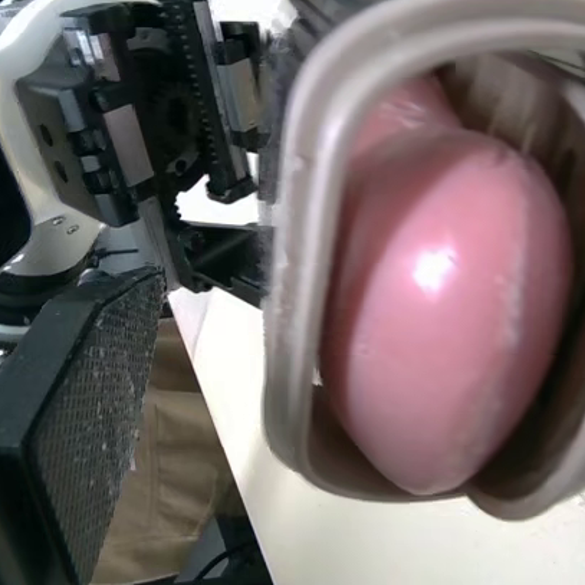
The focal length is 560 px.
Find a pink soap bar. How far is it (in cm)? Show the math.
Pixel: (453, 265)
Endpoints: (329, 294), (559, 331)
Size in pixels = sqrt((559 - 329)**2 + (331 - 294)**2) = 233 px
True size ~ 2.5 cm
Depth = focal length * true size / size in pixels = 560 * 2.5 / 233 = 6.0 cm
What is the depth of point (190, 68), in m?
0.132
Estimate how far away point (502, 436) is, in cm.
6.0
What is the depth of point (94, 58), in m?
0.123
